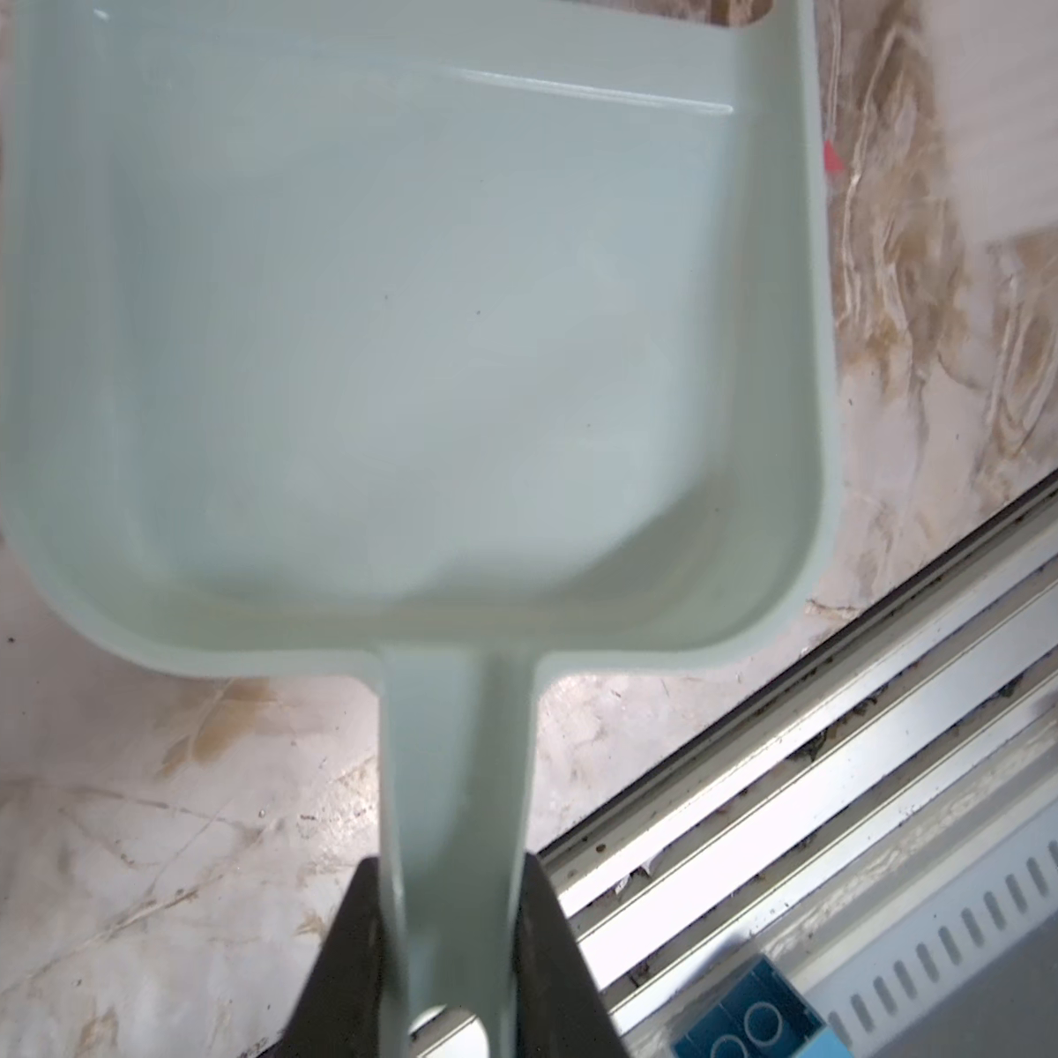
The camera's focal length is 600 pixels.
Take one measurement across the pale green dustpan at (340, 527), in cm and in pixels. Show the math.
Actual span ~ 11.3 cm
Opposite edges: (3, 527), (830, 527)
Span in the image = 830 - 3 = 827 px
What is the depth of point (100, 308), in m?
0.093
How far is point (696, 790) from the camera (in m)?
0.220
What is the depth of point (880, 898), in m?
0.229
